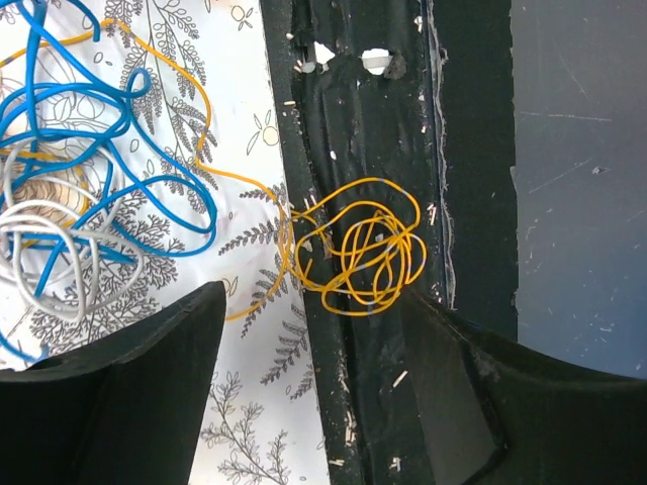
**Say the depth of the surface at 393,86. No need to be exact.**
about 20 cm

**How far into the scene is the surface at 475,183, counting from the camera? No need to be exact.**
about 23 cm

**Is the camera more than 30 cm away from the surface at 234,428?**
no

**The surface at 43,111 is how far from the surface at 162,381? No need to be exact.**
about 12 cm

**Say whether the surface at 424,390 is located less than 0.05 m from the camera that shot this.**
no

